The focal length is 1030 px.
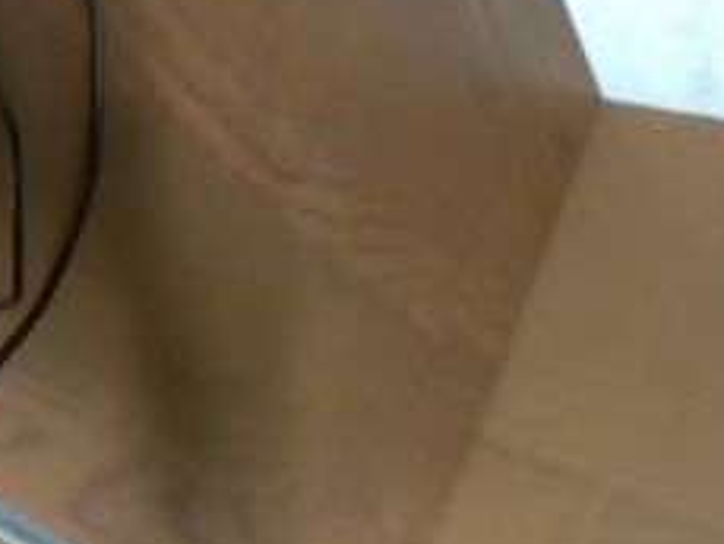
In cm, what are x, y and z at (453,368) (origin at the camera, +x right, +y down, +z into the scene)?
(9.0, 9.4, 99.2)

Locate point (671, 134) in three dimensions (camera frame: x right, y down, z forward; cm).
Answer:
(33.8, -14.9, 111.0)

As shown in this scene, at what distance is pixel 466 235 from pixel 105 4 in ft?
1.605

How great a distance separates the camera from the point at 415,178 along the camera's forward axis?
0.827m

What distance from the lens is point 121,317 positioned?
22.51 inches

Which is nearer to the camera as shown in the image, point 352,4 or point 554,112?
point 352,4

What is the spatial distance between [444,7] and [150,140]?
1.052ft

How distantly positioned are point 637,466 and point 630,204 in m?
0.284

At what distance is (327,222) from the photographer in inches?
28.62

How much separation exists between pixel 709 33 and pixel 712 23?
1.5 cm

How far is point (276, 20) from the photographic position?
2.049 feet

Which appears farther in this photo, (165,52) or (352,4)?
(352,4)

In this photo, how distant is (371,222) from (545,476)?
402 millimetres

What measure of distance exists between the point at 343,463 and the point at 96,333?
1.105ft

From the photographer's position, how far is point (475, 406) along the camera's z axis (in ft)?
3.504

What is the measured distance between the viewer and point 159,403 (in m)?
0.620

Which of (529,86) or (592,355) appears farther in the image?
(592,355)

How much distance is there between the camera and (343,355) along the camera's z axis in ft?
2.619

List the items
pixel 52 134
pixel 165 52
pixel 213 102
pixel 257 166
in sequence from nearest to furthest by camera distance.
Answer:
pixel 52 134 → pixel 165 52 → pixel 213 102 → pixel 257 166

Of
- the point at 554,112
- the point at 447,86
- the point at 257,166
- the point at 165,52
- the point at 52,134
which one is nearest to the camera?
the point at 52,134

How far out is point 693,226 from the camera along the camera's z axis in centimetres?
106.6

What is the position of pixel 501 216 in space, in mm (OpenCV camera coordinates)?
(136, -53, 994)

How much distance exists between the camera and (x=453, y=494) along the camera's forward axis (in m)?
1.078
